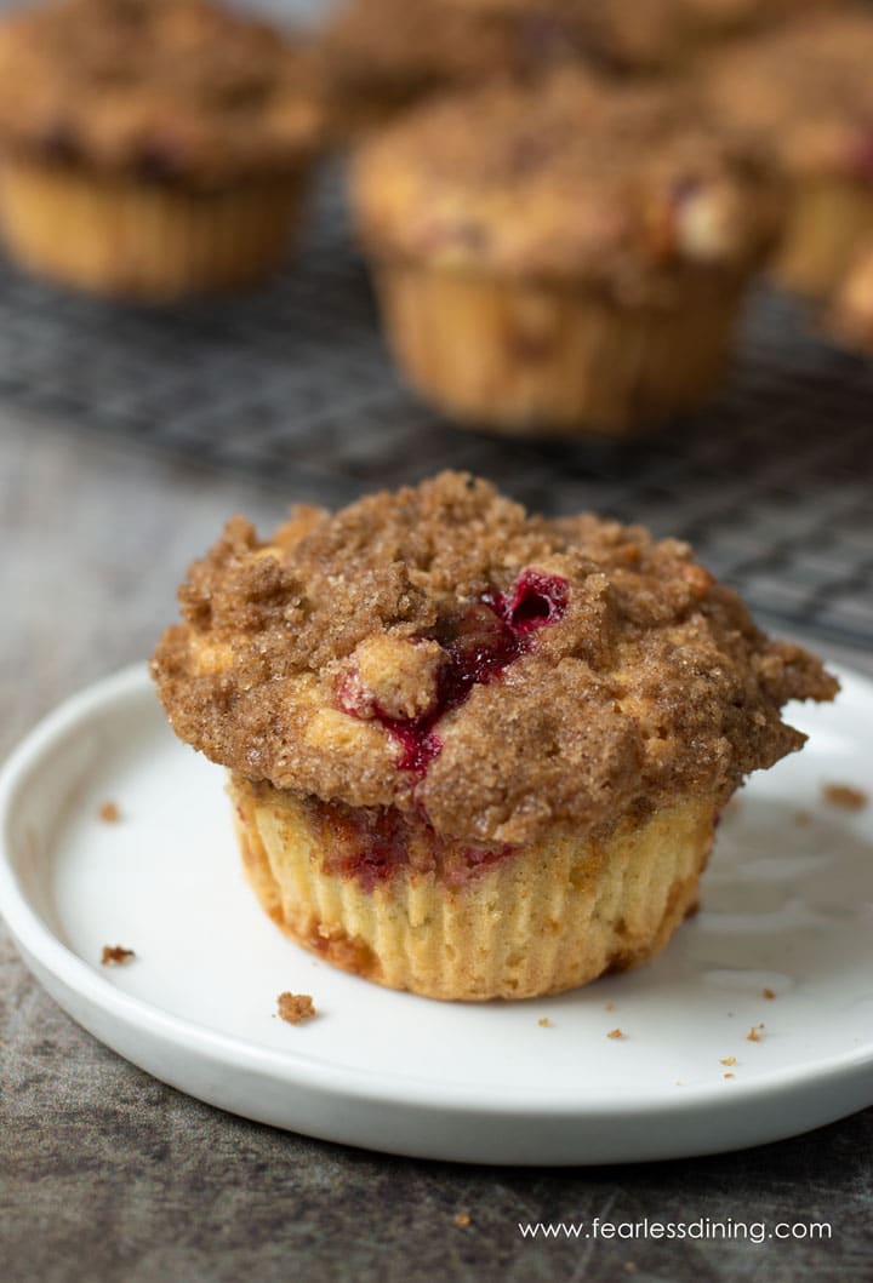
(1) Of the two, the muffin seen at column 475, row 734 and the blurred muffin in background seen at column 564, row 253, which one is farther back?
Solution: the blurred muffin in background
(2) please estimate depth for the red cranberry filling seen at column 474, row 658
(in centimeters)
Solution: 30.4cm
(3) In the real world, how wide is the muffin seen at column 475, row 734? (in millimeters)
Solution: 79mm
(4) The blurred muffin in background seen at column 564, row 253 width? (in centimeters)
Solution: 8.0cm
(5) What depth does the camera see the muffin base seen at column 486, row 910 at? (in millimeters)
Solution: 303mm
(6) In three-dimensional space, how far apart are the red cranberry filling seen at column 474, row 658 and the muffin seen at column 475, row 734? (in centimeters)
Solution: 1.5cm
